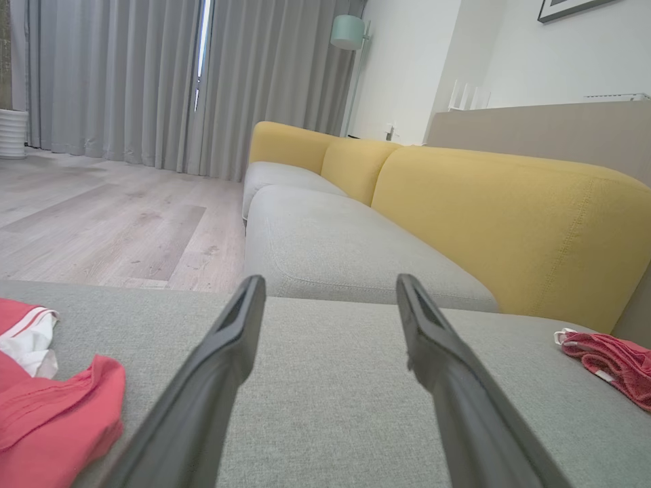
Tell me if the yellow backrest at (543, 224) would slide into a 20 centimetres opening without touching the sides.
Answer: no
